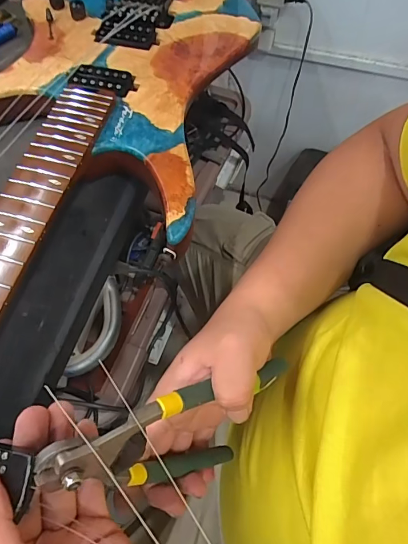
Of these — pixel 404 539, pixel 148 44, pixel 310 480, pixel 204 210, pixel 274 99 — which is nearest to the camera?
pixel 404 539

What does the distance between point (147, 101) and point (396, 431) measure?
0.360 m

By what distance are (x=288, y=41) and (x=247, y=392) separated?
861 millimetres

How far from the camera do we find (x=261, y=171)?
1.267 meters

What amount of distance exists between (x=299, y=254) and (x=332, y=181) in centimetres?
8.7

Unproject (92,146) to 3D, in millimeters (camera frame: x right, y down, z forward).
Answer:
(-108, -122, 372)

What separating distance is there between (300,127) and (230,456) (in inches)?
36.06

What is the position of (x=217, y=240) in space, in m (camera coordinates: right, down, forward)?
(0.019, -0.049, 0.610)

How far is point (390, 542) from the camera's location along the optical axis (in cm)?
20.5

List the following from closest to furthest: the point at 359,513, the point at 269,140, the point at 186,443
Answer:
the point at 359,513 < the point at 186,443 < the point at 269,140

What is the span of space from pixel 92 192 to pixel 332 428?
0.304 metres

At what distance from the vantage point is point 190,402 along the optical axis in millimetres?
261

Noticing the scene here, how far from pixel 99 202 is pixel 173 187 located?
0.089m

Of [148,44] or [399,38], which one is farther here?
[399,38]

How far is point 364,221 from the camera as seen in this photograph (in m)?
0.369

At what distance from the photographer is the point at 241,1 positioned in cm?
50.3

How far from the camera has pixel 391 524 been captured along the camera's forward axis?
0.682 feet

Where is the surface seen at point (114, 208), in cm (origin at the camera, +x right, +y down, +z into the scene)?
(-9.2, -6.6, 39.8)

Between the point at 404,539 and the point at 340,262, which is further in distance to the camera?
the point at 340,262

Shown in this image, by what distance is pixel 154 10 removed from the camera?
0.465 m

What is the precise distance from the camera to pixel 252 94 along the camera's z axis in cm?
103.2

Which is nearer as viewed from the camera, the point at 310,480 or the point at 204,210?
the point at 310,480

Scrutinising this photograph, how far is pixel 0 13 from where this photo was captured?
1.778 feet
